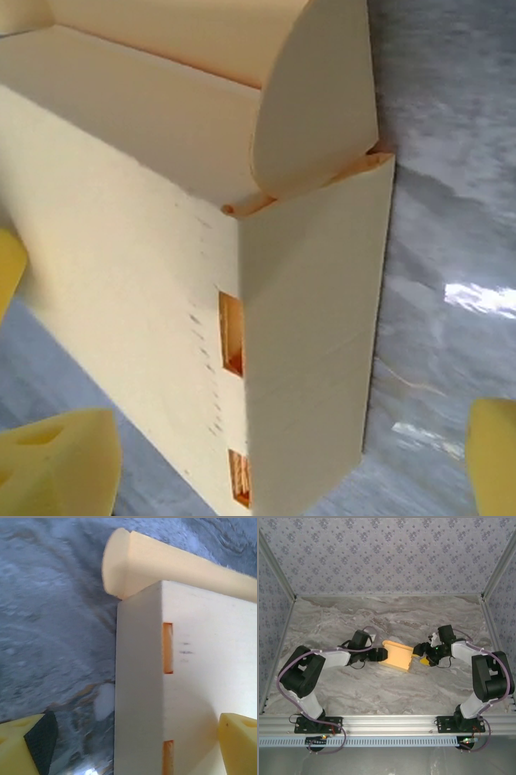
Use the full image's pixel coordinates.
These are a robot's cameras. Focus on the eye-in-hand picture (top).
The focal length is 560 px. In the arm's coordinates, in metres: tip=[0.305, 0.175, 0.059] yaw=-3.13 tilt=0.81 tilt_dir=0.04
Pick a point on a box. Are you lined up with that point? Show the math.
Box: pixel (156, 246)
Going straight down, the gripper lands at: (444, 310)
Gap right in the picture ≈ -0.044 m
Gap up in the picture ≈ 0.017 m
Picture right, in the arm's axes = (cos(yaw), sin(yaw)) = (cos(-3.13), sin(-3.13)) = (-1.000, -0.012)
Picture up, in the arm's axes = (-sin(yaw), cos(yaw)) = (0.012, -1.000)
Move = gap right × picture right + gap up × picture up = -0.044 × (-1.000, -0.012) + 0.017 × (0.012, -1.000) = (0.044, -0.016) m
Target = tip + move = (0.305, 0.175) + (0.044, -0.016) = (0.349, 0.159) m
Length of the move = √(0.044² + (-0.016)²) = 0.047 m
Lined up (within 0.02 m)? 0.047 ≥ 0.02, so no
